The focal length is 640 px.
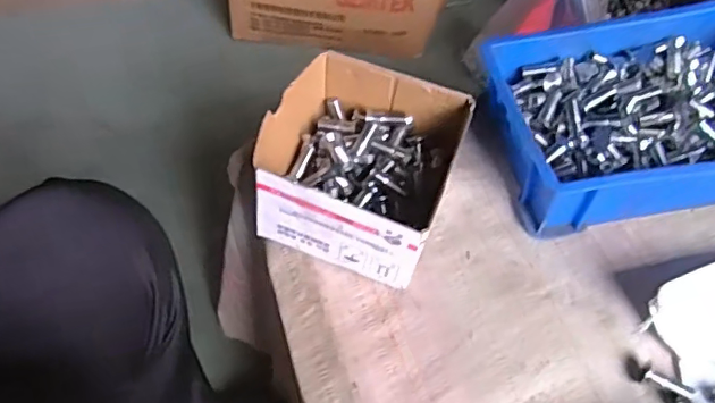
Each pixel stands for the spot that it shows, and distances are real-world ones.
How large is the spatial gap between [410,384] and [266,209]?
0.17 meters

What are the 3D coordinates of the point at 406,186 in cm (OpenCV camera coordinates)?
(4.0, -1.2, 51.8)

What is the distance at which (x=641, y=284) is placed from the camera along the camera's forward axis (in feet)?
1.70

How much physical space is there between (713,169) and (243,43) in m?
0.83

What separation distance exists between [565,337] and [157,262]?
304 mm

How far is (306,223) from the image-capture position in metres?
0.47

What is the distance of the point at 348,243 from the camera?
47.1 centimetres

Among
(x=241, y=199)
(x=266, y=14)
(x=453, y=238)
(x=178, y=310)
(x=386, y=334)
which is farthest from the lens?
(x=266, y=14)

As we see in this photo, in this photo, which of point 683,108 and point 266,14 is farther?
point 266,14

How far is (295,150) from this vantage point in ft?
1.80

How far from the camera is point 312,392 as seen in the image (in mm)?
454

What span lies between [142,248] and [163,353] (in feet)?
0.26

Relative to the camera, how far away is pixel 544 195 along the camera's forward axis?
50.7 centimetres

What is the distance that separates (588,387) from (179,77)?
0.90 m

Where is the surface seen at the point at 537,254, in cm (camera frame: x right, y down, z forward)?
(14.6, 4.4, 52.6)

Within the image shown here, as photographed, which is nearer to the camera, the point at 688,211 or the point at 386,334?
the point at 386,334

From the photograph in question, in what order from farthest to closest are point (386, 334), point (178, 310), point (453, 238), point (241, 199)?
point (241, 199)
point (453, 238)
point (386, 334)
point (178, 310)

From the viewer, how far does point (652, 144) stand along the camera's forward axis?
0.55m

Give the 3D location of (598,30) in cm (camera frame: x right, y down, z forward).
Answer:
(21.7, -15.4, 58.3)

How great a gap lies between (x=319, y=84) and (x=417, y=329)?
21.8 cm

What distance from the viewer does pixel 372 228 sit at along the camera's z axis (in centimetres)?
44.6

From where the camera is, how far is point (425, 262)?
51.9 cm

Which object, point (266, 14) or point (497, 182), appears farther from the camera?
point (266, 14)
